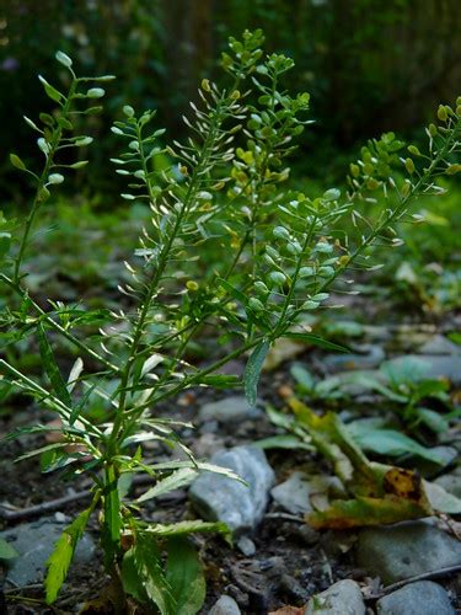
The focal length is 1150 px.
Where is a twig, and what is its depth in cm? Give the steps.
Location: (284, 517)
Opposite edges: (264, 514), (305, 522)
Size in the image = √((305 − 264)² + (522 − 514)²) = 42 px
Physical size ≈ 2.7 cm
Distance = focal length × physical size / size in the image = 1150 × 2.7 / 42 = 73.9 cm
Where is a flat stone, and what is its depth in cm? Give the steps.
Location: (234, 491)
Opposite edges: (212, 519), (262, 452)
Size in the image = √((262 − 212)² + (519 − 452)²) = 84 px
Physical size ≈ 5.5 cm
Distance = focal length × physical size / size in the image = 1150 × 5.5 / 84 = 75.3 cm
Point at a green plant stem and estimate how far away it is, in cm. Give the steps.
Location: (160, 272)
Opposite edges: (108, 454), (221, 100)
Size in the image = √((221 − 108)² + (454 − 100)²) = 372 px
Physical size ≈ 19.2 cm
Distance = focal length × physical size / size in the image = 1150 × 19.2 / 372 = 59.4 cm
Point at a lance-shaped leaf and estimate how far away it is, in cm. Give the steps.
Location: (64, 555)
Opposite edges: (47, 602), (91, 506)
Size in the image = √((91 − 47)² + (602 − 506)²) = 106 px
Physical size ≈ 5.5 cm
Distance = focal length × physical size / size in the image = 1150 × 5.5 / 106 = 59.7 cm
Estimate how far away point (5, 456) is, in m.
0.825
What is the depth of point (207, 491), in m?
0.743
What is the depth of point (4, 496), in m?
0.775
